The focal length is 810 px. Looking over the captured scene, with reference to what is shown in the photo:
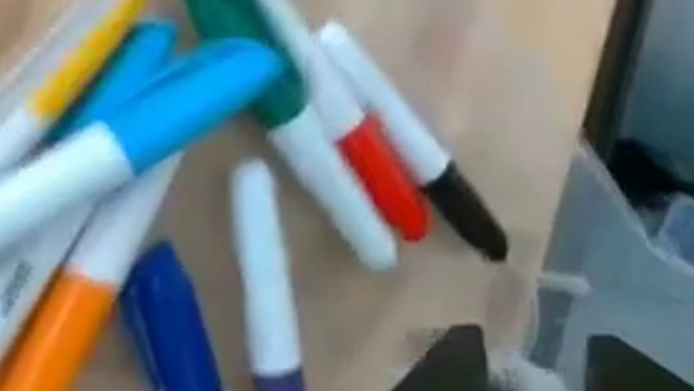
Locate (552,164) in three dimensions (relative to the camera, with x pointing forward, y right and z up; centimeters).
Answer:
(27.3, 7.1, 1.1)

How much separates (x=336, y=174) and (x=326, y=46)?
3.2cm

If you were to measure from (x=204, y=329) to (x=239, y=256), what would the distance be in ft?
0.07

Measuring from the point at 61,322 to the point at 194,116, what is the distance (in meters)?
0.05

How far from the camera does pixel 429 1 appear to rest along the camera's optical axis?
23.7cm

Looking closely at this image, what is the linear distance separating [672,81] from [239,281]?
1.765 ft

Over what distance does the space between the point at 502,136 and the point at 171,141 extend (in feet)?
0.40

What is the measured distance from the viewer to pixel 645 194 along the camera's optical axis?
722 millimetres

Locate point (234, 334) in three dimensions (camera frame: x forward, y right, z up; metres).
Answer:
(0.208, -0.027, -0.035)

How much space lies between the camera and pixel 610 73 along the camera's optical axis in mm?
286

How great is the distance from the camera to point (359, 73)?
21.0 cm

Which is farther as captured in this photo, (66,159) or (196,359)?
(196,359)

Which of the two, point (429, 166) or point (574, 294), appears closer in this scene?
point (429, 166)

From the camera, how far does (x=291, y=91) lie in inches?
7.63

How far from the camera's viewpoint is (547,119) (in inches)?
10.60

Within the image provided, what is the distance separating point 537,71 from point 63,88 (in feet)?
0.50

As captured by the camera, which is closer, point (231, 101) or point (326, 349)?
point (231, 101)

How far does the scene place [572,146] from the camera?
0.28 meters

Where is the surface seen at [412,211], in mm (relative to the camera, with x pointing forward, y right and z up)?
(220, 18, -4)

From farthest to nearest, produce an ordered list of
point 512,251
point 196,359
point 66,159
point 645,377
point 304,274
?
point 512,251 → point 304,274 → point 196,359 → point 66,159 → point 645,377

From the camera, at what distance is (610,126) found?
0.947 feet

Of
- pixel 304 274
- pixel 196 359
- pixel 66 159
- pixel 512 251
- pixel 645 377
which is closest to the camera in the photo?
pixel 645 377

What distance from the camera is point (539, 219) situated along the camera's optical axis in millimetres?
271
